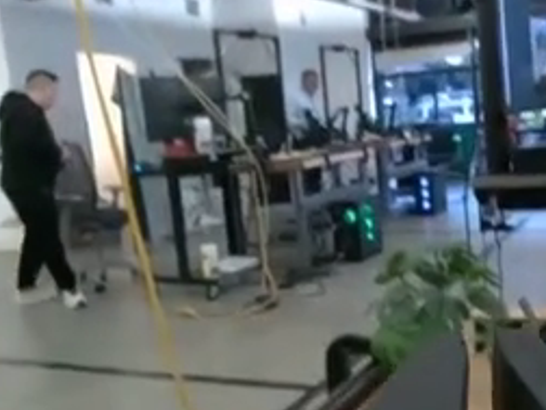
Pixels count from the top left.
closer to viewer the spot at pixel column 263, row 187 vs the spot at pixel column 395, row 100: The spot at pixel column 263, row 187.
proximity winner the spot at pixel column 365, row 42 vs the spot at pixel column 237, row 139: The spot at pixel column 237, row 139.
distance from camera to the spot at pixel column 510, row 105: 4 ft.
deeper object, the spot at pixel column 48, row 330 vs the spot at pixel column 358, row 27: The spot at pixel column 358, row 27.
point-to-point distance the spot at pixel column 263, row 187–the spot at pixel column 48, row 330: 4 ft.
distance from the spot at pixel column 510, row 105 to the spot at pixel column 365, row 42: 13 ft.
point-to-point distance the spot at pixel column 237, row 139–the spot at pixel column 358, row 27: 5 ft.
